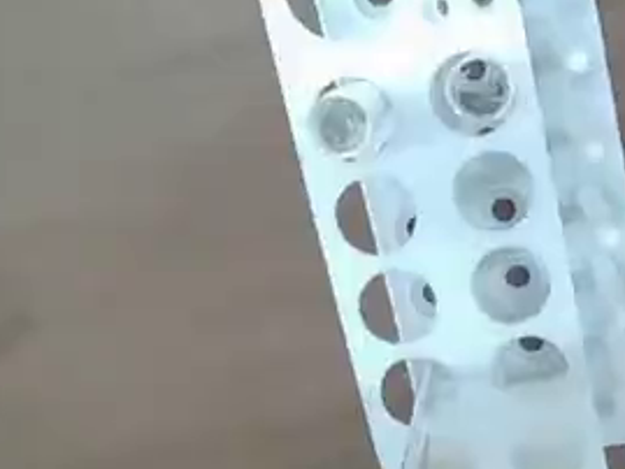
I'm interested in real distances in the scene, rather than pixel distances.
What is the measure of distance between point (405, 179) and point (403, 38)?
0.129 feet

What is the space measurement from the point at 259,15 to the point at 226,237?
89 mm

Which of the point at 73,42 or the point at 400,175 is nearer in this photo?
the point at 400,175

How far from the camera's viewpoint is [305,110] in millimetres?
255

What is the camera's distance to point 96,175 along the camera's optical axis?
0.378 meters

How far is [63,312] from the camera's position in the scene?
396mm

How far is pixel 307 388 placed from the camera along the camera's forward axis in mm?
384

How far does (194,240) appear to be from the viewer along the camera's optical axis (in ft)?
1.237

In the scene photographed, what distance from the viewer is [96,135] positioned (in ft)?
1.226

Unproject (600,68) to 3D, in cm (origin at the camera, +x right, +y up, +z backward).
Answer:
(10.6, 6.2, -32.1)

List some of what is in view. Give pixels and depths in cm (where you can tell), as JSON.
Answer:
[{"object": "white test-tube rack", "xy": [465, 175], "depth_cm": 25.2}, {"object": "glass rod", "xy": [417, 426]}]

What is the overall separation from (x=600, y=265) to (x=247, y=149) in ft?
0.477

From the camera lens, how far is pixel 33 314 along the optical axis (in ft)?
1.307

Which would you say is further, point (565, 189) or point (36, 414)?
point (36, 414)

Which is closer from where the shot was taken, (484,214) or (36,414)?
(484,214)

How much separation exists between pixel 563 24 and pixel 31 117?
8.30 inches

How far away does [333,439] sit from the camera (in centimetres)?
38.8

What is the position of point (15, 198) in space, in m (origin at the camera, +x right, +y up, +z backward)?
(-0.118, 0.015, -0.387)
